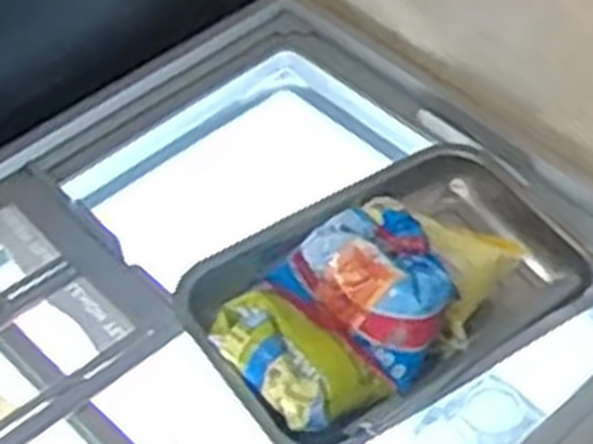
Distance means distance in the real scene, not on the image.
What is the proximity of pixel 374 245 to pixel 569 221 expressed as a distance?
211 mm

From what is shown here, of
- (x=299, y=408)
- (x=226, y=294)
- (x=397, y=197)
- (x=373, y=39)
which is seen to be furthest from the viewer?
(x=373, y=39)

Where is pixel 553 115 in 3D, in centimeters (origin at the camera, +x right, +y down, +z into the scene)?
(22.5, -9.3, 101.9)

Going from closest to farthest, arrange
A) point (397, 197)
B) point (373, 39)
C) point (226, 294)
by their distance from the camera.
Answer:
point (226, 294) < point (397, 197) < point (373, 39)

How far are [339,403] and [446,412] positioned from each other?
0.311 meters

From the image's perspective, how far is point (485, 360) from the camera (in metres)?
0.834

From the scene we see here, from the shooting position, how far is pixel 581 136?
101.6 cm

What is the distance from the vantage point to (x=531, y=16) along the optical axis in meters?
0.999

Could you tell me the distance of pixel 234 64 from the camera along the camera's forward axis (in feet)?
3.619

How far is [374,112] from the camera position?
109.5cm

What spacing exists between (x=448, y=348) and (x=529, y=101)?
0.277 meters

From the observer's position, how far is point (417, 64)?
42.32 inches

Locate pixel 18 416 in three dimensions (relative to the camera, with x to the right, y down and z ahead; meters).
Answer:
(-0.198, 0.138, 0.820)

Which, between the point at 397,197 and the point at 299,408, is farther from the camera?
the point at 397,197

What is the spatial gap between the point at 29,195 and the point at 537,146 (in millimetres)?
449

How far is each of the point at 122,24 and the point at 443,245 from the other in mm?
458

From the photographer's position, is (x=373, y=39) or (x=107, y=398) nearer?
(x=107, y=398)

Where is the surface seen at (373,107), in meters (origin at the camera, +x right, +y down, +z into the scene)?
(0.072, -0.107, 1.096)

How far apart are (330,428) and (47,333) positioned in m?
0.242

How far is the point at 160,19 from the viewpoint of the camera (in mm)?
1202

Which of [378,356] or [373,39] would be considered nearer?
[378,356]

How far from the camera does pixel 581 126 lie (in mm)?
1009

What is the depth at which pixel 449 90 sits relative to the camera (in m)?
1.066
